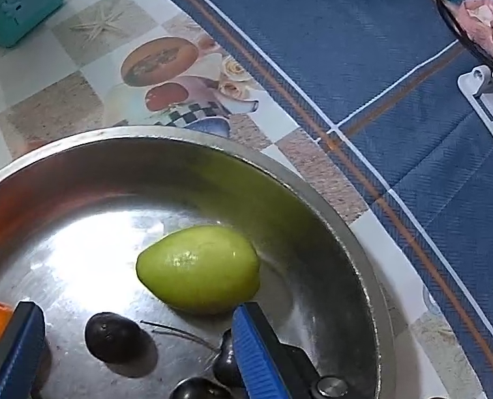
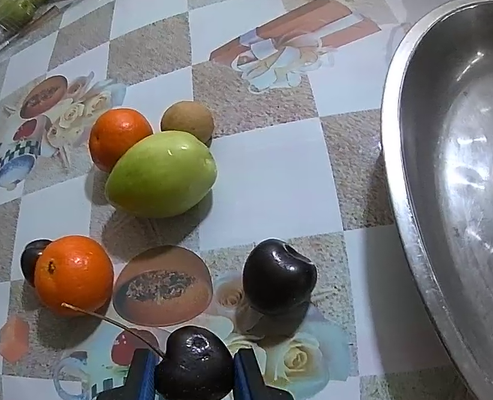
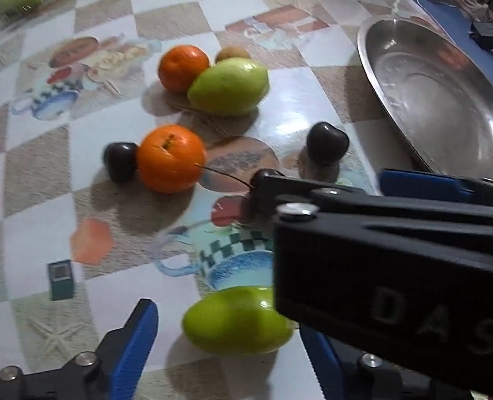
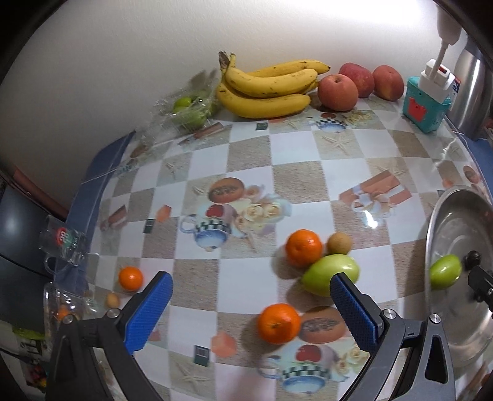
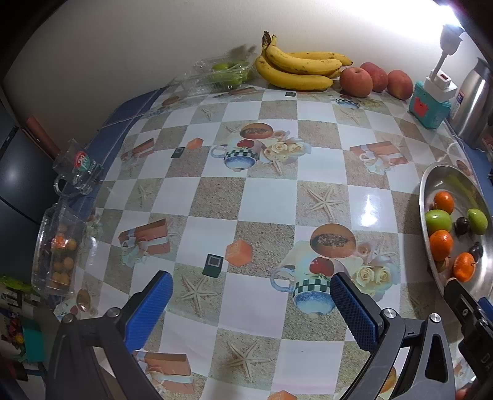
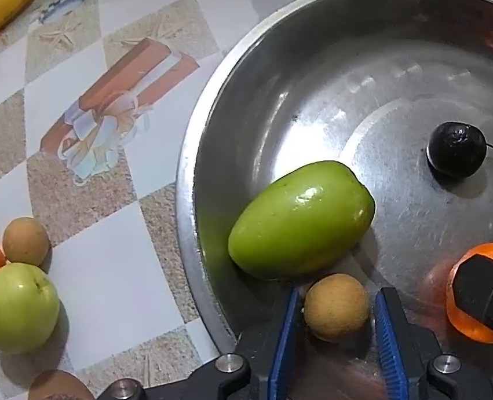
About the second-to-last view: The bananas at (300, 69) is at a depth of 11.2 in.
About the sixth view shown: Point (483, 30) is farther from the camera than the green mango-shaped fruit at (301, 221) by 1.3 in.
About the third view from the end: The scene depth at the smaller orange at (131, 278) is 8.2 in.
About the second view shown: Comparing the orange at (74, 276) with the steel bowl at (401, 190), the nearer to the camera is the steel bowl.
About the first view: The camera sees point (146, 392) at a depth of 6.7 in.
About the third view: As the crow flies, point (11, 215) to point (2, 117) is 4.2 in.
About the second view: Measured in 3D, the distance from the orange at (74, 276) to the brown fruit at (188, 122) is 3.6 in.
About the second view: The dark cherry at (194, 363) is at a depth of 4.2 in.
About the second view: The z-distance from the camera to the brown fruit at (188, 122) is 7.1 in.
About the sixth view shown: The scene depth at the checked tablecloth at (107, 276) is 6.2 in.
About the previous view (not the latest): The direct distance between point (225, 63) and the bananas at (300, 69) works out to 8.8 in.
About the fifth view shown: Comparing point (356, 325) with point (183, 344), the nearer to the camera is point (356, 325).
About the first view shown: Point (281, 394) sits 3.0 in from the camera.
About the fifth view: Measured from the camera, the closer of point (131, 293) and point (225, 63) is point (131, 293).
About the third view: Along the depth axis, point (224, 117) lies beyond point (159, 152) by 2.0 in.
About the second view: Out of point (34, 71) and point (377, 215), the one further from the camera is point (34, 71).
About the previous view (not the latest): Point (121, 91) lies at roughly 18.6 in from the camera.
